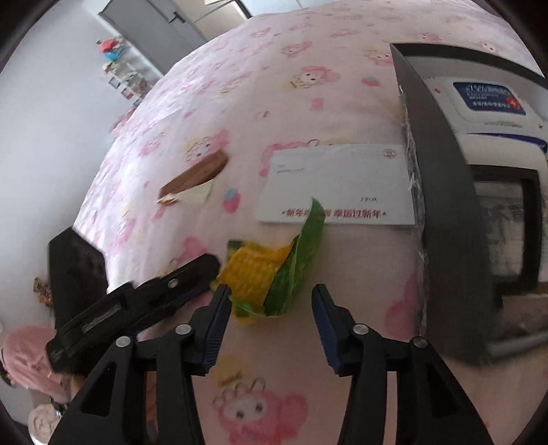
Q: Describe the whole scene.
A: A table is covered with a pale pink cloth printed with pink cartoon figures, and black gripper fingers reach in from the bottom of the view. A yellow and green item lies in front of the fingers, with a flat white rectangular item and a small brown and cream object beyond it. A black container holding several things stands on the right, and the floor is blurry on the left.
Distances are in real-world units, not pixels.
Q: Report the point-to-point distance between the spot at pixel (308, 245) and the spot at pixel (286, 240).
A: 36 mm
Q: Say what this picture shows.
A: A black gripper is reaching toward a small yellow and green item on a pink patterned cloth, with a flat white item and a black container nearby.
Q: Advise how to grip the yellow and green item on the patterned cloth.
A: Gently, with a light squeeze.
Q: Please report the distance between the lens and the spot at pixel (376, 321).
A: Estimated at 125 mm.
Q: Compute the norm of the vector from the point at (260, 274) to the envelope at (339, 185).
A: About 105 mm.
